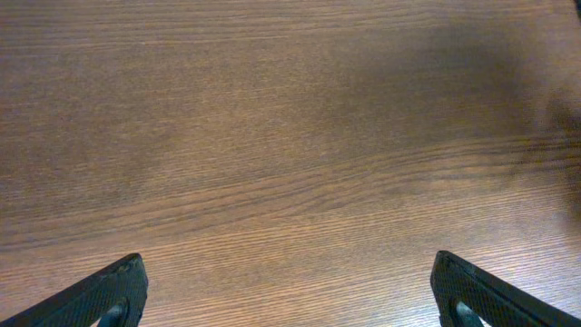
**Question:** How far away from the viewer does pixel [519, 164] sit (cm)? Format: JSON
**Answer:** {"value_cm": 27.9}

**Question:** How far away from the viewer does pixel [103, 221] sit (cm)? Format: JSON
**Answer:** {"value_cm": 22.8}

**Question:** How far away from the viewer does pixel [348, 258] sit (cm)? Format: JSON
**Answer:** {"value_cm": 24.1}

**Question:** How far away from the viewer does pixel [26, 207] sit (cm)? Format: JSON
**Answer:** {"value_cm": 22.5}

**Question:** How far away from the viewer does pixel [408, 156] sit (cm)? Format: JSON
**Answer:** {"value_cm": 26.9}

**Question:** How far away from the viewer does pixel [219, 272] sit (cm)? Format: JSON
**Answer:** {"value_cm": 22.8}

